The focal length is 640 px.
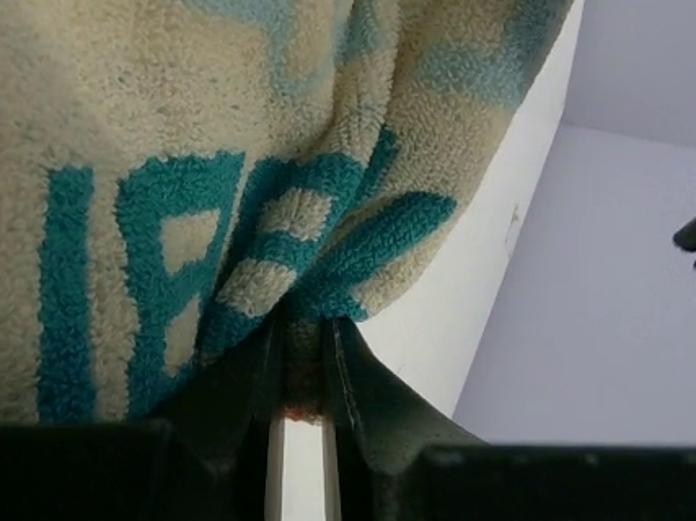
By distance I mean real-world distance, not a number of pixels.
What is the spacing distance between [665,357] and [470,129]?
663 mm

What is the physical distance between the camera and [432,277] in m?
0.364

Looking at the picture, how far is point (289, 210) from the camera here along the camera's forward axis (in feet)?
0.431

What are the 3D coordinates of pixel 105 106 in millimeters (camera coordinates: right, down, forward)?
(-32, -21, 83)

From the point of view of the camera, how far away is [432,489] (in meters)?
0.033

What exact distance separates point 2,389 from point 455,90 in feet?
0.321

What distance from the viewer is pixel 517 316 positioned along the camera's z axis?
74.8 centimetres

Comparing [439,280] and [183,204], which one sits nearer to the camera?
[183,204]

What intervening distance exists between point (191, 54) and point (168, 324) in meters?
0.043

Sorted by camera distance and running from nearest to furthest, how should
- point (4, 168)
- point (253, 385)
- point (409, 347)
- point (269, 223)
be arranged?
point (4, 168), point (253, 385), point (269, 223), point (409, 347)

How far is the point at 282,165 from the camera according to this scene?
0.132 m

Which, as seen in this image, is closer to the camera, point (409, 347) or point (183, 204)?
point (183, 204)

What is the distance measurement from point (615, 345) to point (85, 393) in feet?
2.332

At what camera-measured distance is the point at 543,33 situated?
125 millimetres

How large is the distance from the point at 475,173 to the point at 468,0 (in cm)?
3.5

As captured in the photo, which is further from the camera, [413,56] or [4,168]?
[413,56]

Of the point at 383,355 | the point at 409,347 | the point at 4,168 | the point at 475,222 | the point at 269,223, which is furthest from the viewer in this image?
the point at 475,222

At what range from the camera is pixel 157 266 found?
3.85 inches

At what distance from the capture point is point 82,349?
0.087 m

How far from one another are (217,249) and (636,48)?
75.4cm

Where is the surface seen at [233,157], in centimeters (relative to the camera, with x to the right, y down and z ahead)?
(-2.0, -1.8, 11.3)

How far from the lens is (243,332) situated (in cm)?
12.4

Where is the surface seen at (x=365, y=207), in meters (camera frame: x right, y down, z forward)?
(0.004, -0.012, 0.144)
